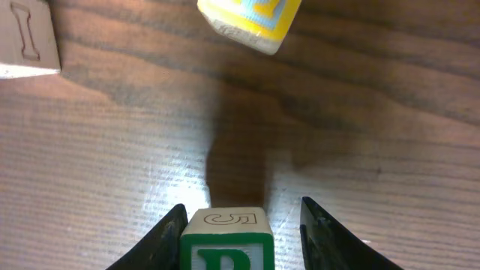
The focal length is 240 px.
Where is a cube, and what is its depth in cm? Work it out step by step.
Position in the image: (227, 235)
Edge pixels: (181, 238), (273, 238)
Apparent span = 273 − 181 = 92 px
True span ≈ 2.7 cm
Depth = focal length × true span ÷ apparent span = 240 × 2.7 ÷ 92 = 7.0 cm
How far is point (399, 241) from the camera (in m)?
0.12
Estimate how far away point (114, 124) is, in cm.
11.6
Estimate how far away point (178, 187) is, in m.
0.12
